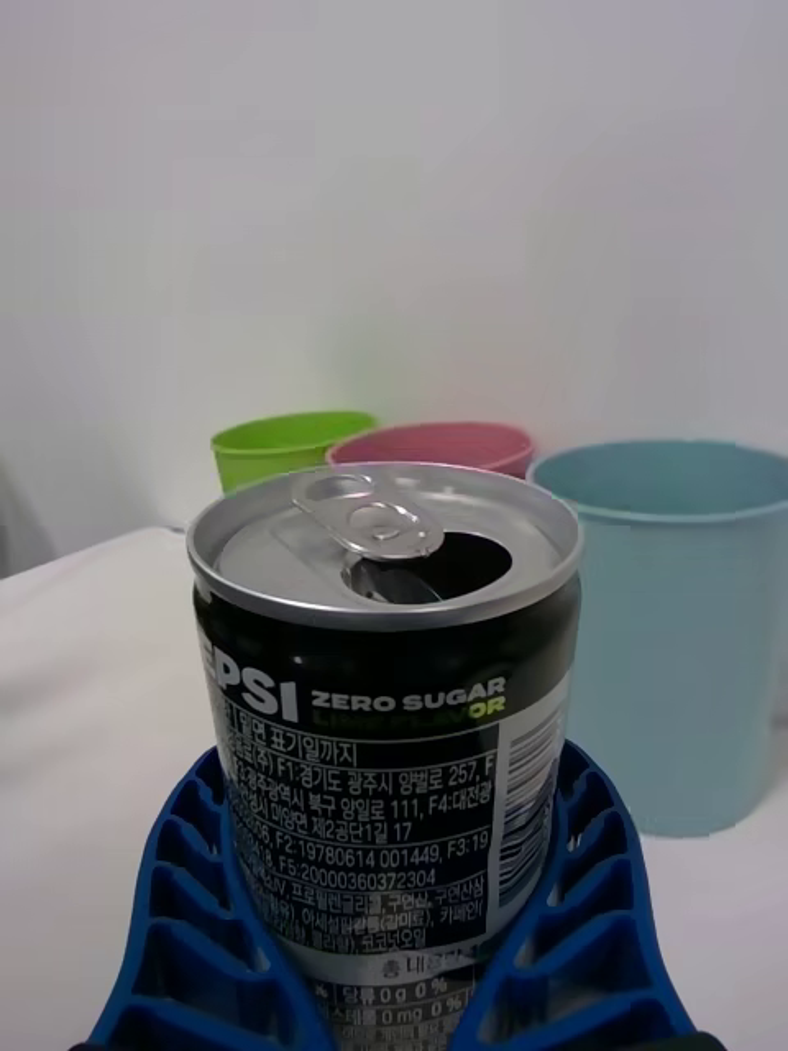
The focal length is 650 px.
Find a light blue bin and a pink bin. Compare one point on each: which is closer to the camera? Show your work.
Light blue bin: at (691, 624), depth ≈ 35.5 cm
Pink bin: at (434, 445), depth ≈ 58.7 cm
Comparison: 35.5 < 58.7
Closer to the camera: light blue bin
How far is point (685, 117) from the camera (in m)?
0.40
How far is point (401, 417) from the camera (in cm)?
64.2
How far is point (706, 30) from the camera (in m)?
0.38
